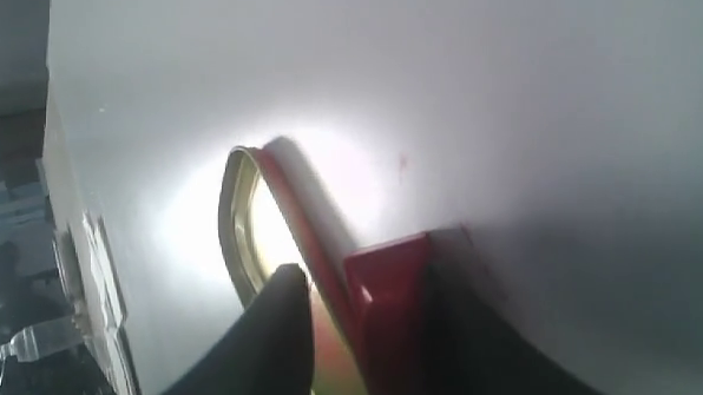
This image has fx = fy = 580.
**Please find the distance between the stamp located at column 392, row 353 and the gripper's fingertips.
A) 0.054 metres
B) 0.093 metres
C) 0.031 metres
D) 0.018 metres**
D

